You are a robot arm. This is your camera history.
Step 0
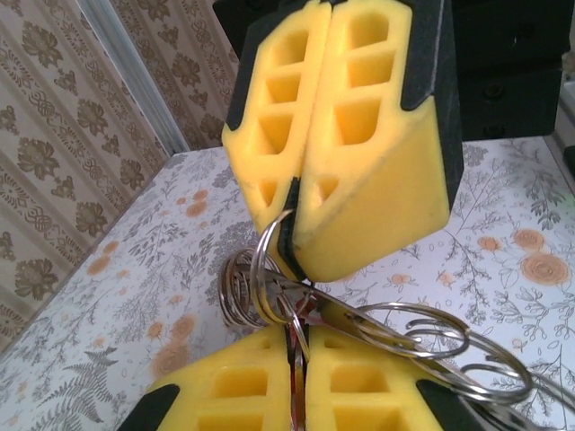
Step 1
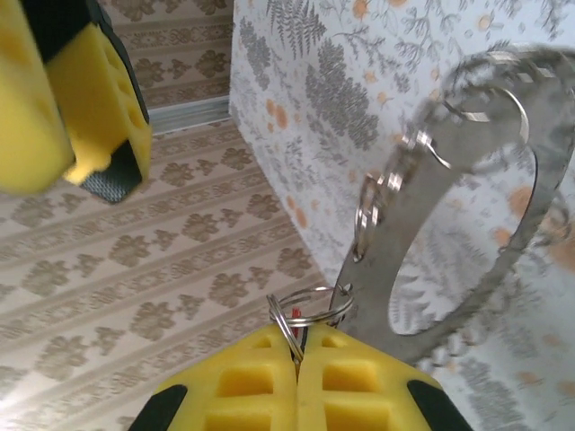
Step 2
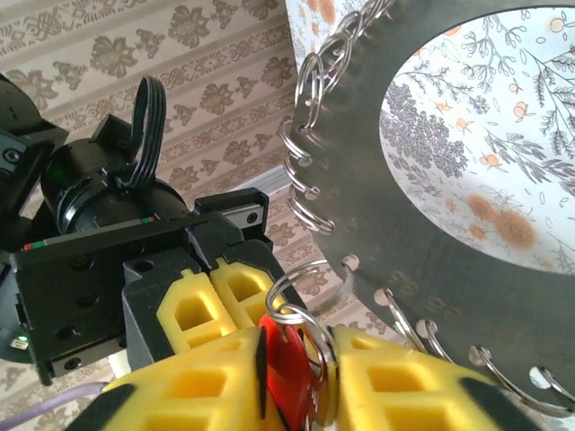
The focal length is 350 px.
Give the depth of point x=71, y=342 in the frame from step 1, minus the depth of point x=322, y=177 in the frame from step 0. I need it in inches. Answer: 18.7 inches.
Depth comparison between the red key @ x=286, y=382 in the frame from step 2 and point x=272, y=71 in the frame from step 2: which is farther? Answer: Point x=272, y=71 in the frame from step 2.
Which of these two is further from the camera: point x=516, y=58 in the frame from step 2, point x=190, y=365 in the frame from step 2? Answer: Point x=516, y=58 in the frame from step 2.
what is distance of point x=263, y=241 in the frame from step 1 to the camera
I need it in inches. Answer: 27.5 inches.
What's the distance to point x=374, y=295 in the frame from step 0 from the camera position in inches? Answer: 14.7 inches.
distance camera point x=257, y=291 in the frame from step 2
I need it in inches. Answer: 4.8 inches.
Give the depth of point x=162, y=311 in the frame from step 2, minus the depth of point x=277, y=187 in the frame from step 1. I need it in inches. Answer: -23.4 inches.
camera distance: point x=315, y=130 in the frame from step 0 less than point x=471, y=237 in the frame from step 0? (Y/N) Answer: Y.
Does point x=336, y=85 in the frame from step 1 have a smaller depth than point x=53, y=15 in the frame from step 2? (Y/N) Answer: Y.
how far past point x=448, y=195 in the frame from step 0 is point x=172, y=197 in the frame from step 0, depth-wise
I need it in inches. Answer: 22.9 inches.
